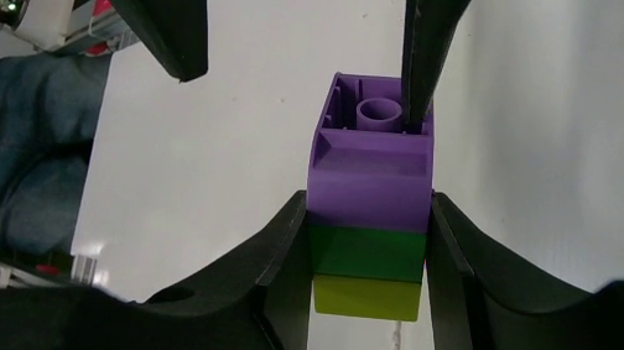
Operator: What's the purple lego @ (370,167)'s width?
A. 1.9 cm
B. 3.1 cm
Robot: B.
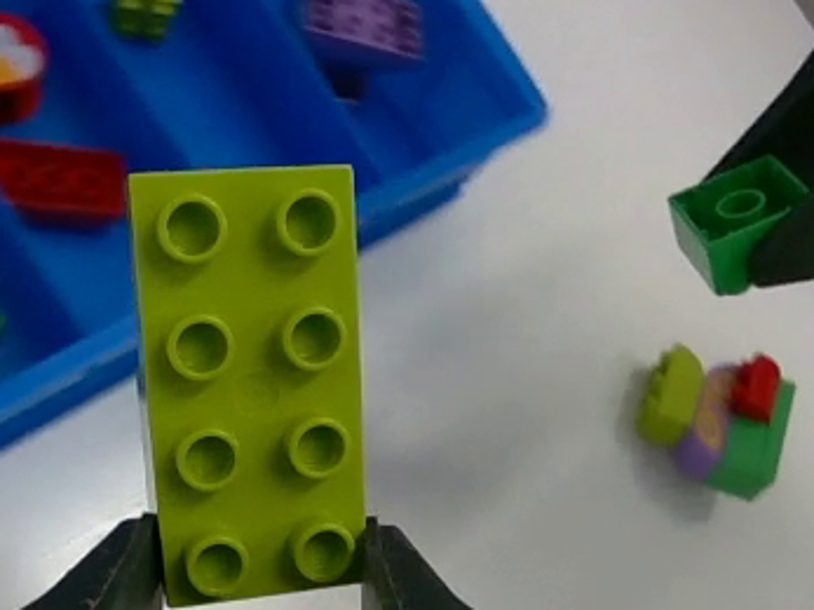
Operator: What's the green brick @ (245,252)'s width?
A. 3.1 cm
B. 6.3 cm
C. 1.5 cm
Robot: A.
